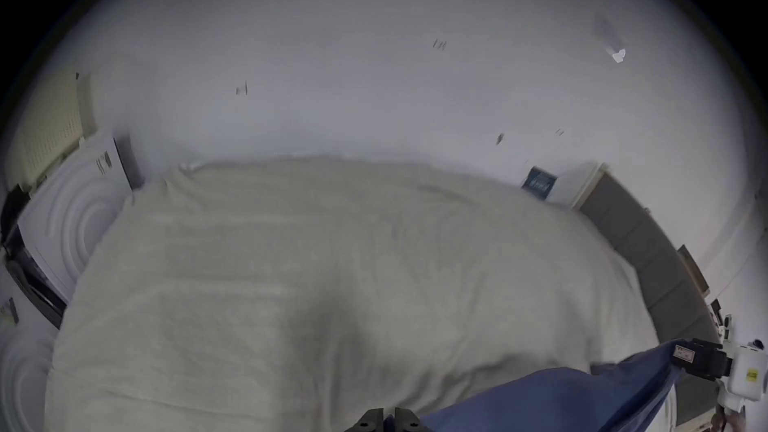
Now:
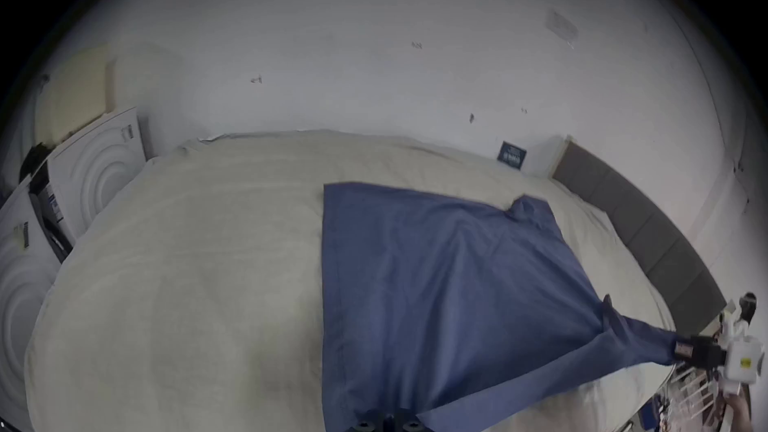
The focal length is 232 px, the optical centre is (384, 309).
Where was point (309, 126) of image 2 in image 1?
[308, 146]
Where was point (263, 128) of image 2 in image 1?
[255, 148]
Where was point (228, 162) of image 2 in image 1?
[207, 222]
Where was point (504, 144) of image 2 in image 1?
[533, 169]
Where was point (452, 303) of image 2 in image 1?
out of view
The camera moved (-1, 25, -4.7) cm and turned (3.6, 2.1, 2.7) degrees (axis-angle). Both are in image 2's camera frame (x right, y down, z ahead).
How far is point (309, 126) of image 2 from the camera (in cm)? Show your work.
Match in image 1: (308, 146)
Lens distortion: too large to triangulate
Depth by eye ≈ 77.3 cm
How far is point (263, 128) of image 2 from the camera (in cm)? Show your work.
Match in image 1: (255, 148)
Lens distortion: too large to triangulate
Depth by eye ≈ 73.0 cm
